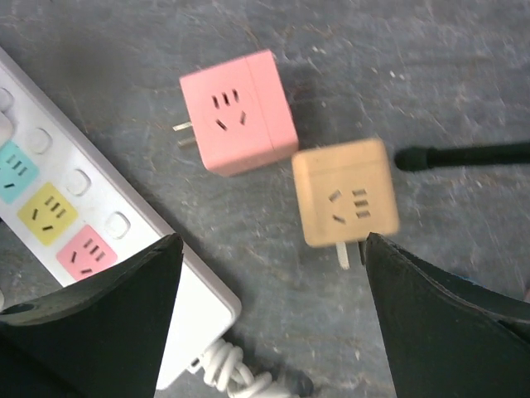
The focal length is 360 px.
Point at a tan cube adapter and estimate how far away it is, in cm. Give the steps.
Position in the image: (344, 191)
Opposite edges: (301, 213), (394, 196)
Apparent size = √((394 - 301)² + (213 - 196)²) = 95 px
True size ≈ 5.6 cm
Depth = focal length · true size / apparent size = 360 · 5.6 / 95 = 21.2 cm
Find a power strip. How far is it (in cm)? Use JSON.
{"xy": [65, 201], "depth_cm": 24.8}
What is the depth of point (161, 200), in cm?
27.4
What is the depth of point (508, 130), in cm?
25.9
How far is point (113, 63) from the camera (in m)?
0.280
